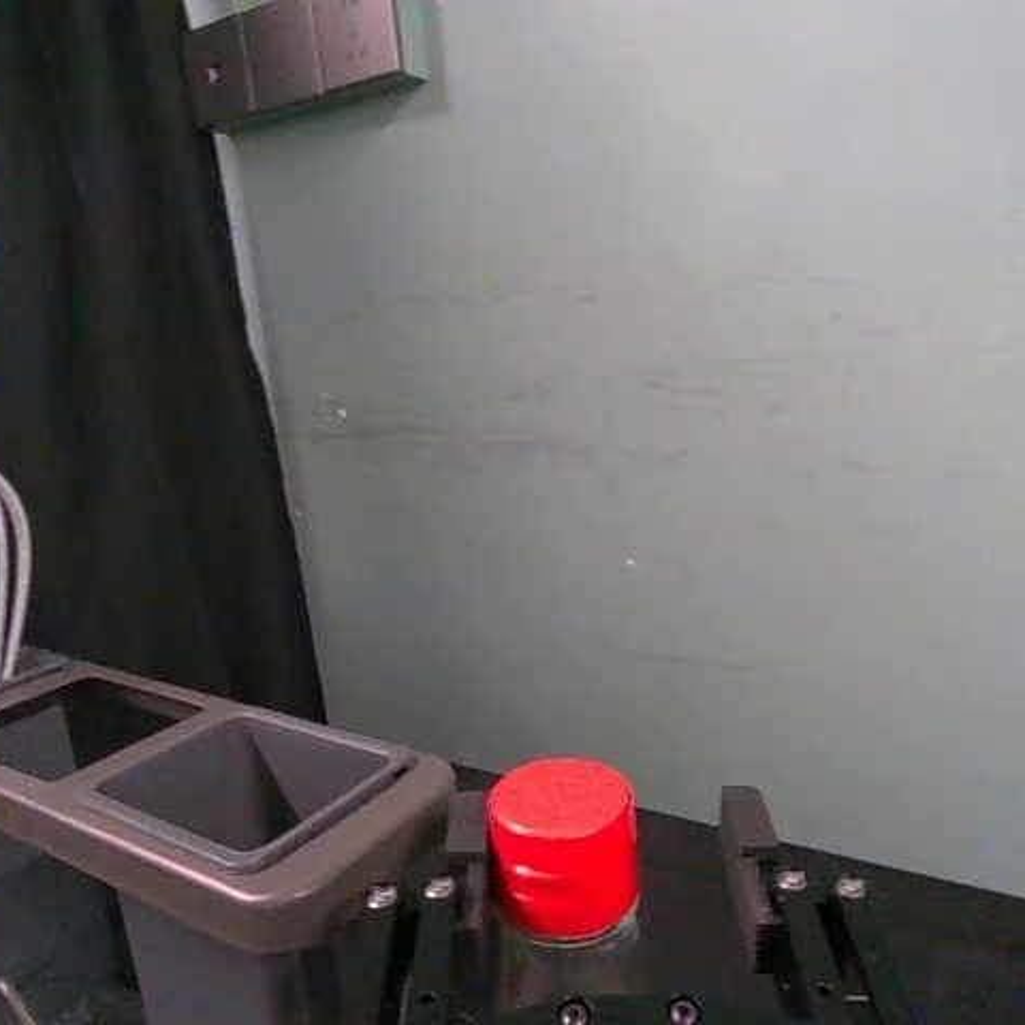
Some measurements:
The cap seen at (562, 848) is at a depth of sixteen centimetres.
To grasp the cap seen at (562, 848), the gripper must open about three centimetres.
